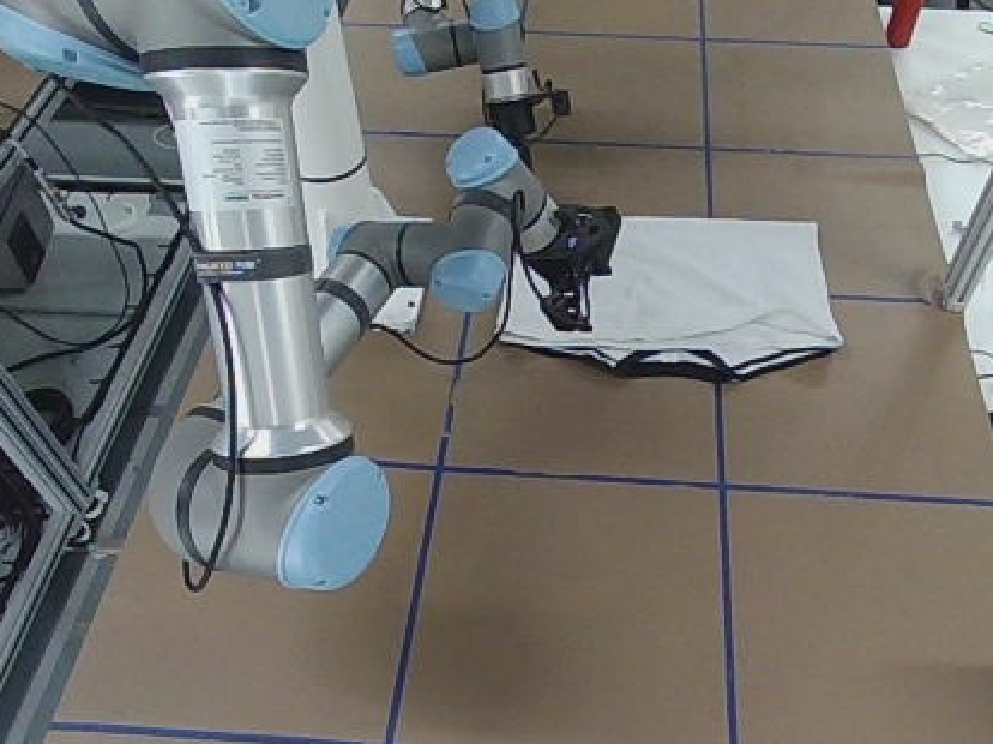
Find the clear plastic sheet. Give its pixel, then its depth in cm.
(977, 97), 197.3 cm
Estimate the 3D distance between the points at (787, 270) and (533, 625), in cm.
76.7
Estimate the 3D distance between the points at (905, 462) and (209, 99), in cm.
100.8
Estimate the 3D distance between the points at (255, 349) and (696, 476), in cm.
71.7
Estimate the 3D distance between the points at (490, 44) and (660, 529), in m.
0.821
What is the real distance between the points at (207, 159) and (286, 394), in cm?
17.8
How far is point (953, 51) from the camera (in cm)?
210.7
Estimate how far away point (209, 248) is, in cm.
66.1
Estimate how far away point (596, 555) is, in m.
1.172
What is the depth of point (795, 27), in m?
1.963
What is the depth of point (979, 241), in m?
1.326
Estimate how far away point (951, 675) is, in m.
1.079
